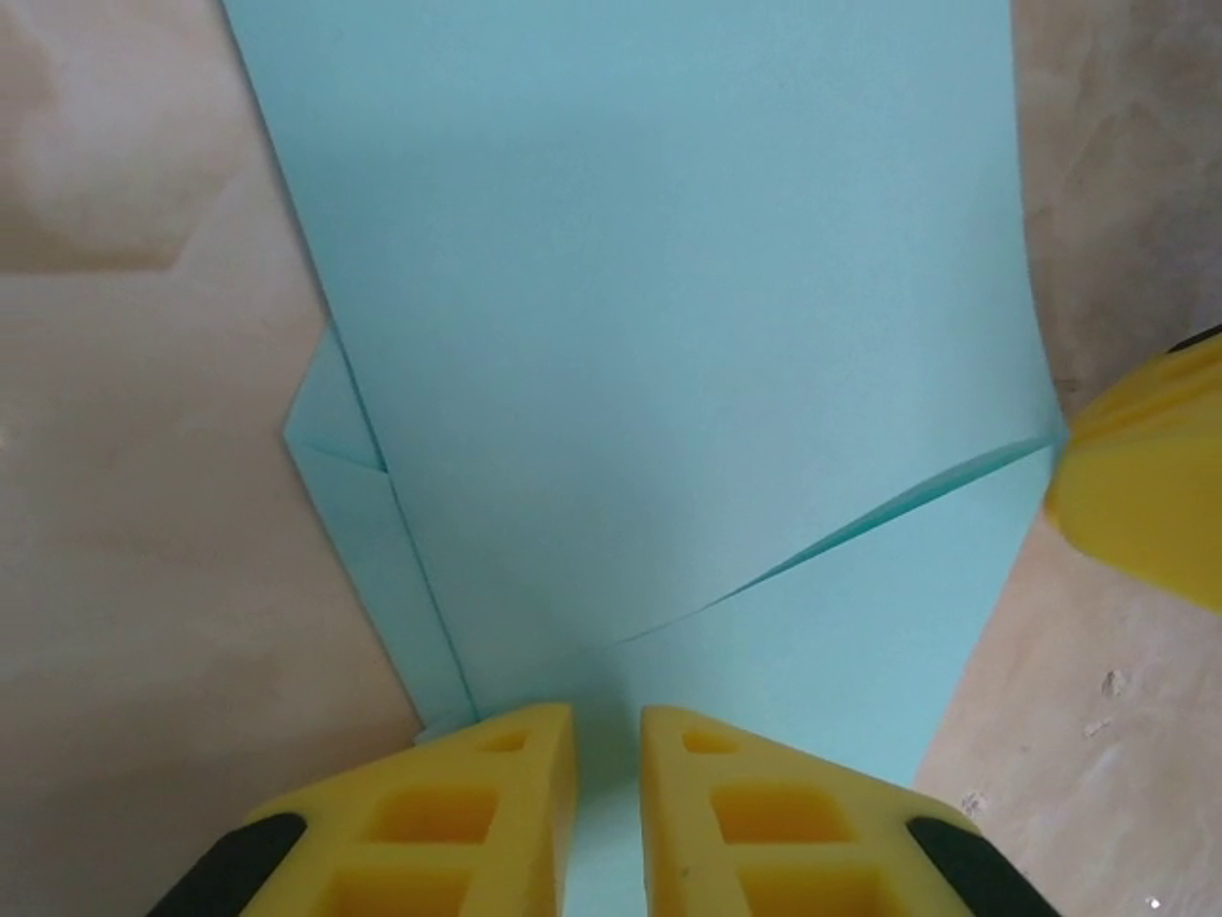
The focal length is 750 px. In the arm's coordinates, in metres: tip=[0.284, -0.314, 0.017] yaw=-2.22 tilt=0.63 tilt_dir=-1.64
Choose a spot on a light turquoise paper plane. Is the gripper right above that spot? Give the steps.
Light turquoise paper plane: at (680, 415)
Spot straight below the gripper: (588, 725)
Gap right in the picture: about 0.014 m
Gap up in the picture: about 0.039 m
Picture right, in the arm's axes = (cos(yaw), sin(yaw)) = (cos(-2.22), sin(-2.22)) = (-0.605, -0.797)
Picture up, in the arm's axes = (-sin(yaw), cos(yaw)) = (0.797, -0.605)
Move = gap right * picture right + gap up * picture up = 0.014 * (-0.605, -0.797) + 0.039 * (0.797, -0.605) = (0.023, -0.035) m
Goal = tip + move = (0.284, -0.314) + (0.023, -0.035) = (0.307, -0.349) m
Distance to move = sqrt(0.023^2 + (-0.035)^2) = 0.042 m
Lined up (within 0.02 m)? 0.042 >= 0.02, so no
